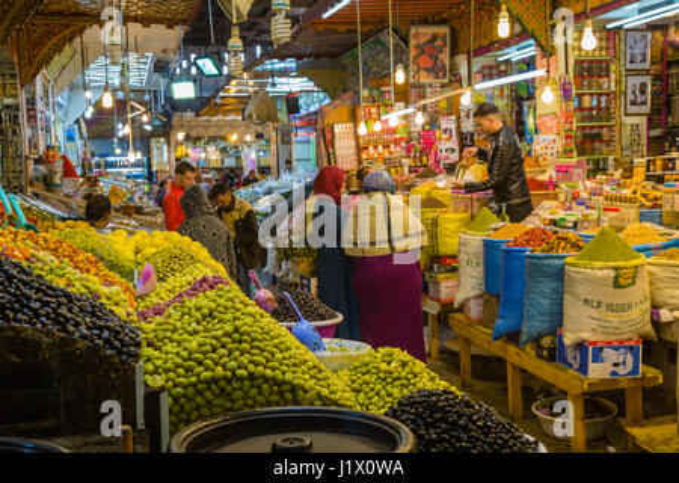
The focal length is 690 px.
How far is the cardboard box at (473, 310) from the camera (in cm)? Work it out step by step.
Edges: (473, 297), (473, 321)
Real size ≈ 18.2 cm
Size in the image = 321 - 297 = 24 px
Distance from the camera = focal length · real size / size in the image = 690 · 18.2 / 24 = 523.2 cm
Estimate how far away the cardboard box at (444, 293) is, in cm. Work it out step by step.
Edges: (428, 290), (457, 290)
Real size ≈ 25.5 cm
Size in the image = 457 - 428 = 29 px
Distance from the camera = focal length · real size / size in the image = 690 · 25.5 / 29 = 606.7 cm
